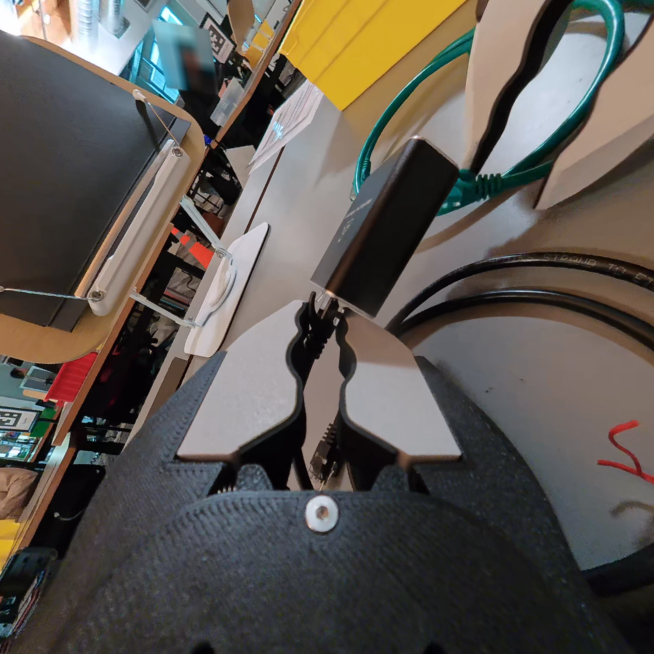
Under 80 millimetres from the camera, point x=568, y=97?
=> No
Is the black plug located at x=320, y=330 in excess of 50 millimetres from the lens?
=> Yes
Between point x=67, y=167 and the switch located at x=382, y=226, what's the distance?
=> 383 millimetres
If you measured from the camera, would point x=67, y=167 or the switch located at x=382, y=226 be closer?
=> The switch located at x=382, y=226
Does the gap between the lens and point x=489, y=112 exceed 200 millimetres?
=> No
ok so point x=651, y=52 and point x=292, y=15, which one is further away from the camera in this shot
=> Point x=292, y=15
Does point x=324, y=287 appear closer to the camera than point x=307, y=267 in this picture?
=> Yes
